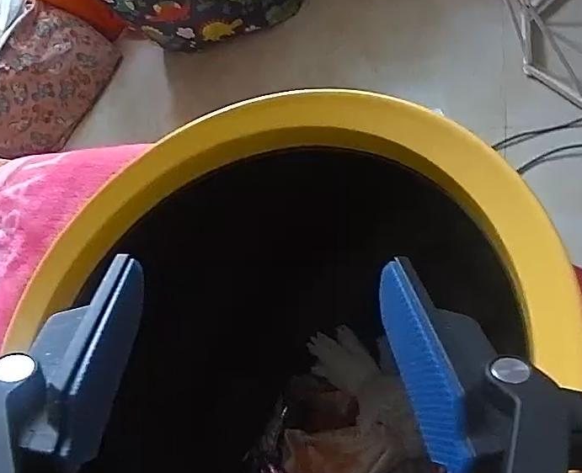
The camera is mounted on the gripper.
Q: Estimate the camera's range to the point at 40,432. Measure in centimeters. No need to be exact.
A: 7
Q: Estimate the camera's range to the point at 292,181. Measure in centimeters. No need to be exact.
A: 26
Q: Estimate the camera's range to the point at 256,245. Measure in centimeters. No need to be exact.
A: 30
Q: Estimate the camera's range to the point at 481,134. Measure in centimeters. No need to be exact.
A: 80
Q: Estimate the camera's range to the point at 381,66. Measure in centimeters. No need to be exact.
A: 97
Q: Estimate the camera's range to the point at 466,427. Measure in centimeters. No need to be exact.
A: 8
